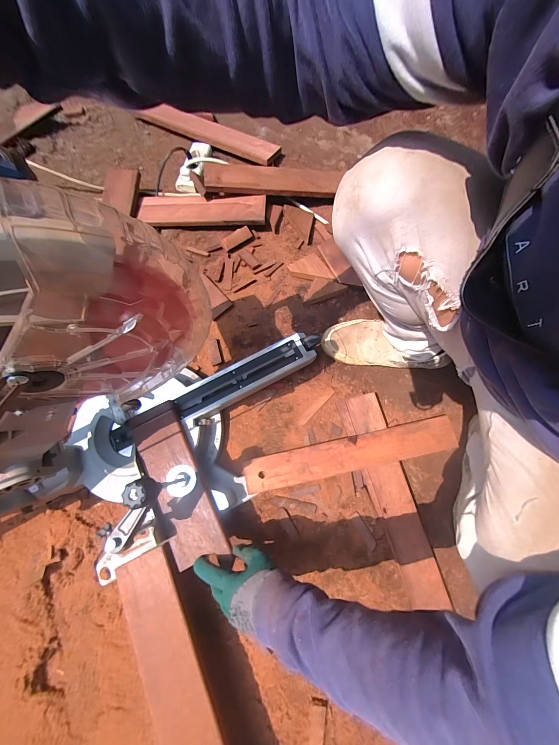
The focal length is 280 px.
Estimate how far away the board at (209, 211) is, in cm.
75.7
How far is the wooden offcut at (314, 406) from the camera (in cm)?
63.0
